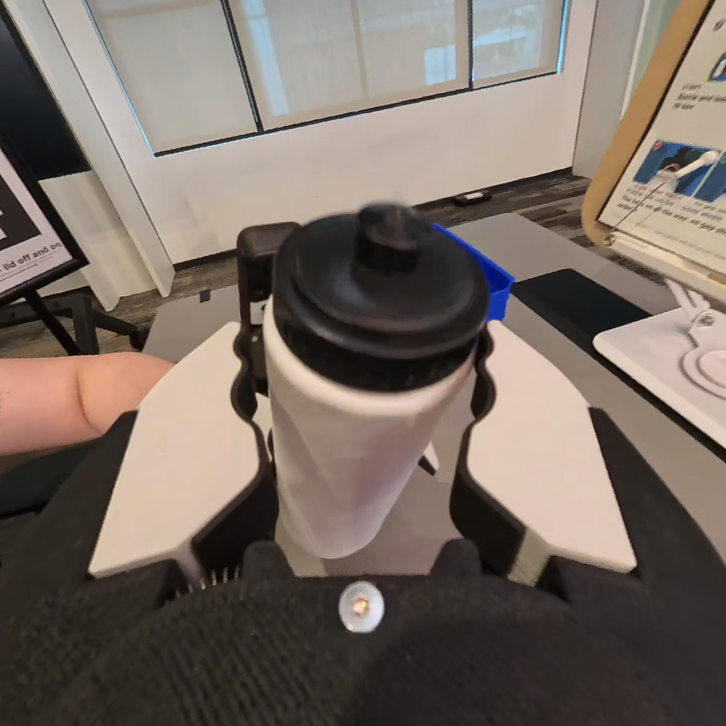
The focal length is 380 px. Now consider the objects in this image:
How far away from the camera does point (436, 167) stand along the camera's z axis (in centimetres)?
287.9

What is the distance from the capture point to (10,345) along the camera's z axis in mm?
2327

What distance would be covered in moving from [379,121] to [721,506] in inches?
116.10

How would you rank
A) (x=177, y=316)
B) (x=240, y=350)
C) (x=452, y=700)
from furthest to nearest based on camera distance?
(x=177, y=316)
(x=240, y=350)
(x=452, y=700)

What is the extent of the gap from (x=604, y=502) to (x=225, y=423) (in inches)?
3.00

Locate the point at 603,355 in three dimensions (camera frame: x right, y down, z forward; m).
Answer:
(0.280, -0.011, 0.438)

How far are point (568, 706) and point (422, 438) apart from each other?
0.088m

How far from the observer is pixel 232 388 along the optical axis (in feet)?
0.316

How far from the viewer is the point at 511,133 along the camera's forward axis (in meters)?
2.867

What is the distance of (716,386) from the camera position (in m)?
0.374

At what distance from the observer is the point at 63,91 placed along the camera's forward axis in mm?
1885

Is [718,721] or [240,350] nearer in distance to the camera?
[718,721]

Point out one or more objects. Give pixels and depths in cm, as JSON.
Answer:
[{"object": "black lid", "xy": [380, 295], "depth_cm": 10.0}, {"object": "instruction board", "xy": [724, 133], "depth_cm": 28.5}]

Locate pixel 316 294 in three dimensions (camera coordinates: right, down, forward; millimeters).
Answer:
(-12, -18, 99)

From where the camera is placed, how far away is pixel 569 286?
56.0 cm

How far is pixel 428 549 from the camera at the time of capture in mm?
316

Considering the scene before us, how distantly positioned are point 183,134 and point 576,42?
284.6 cm

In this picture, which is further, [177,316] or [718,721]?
[177,316]
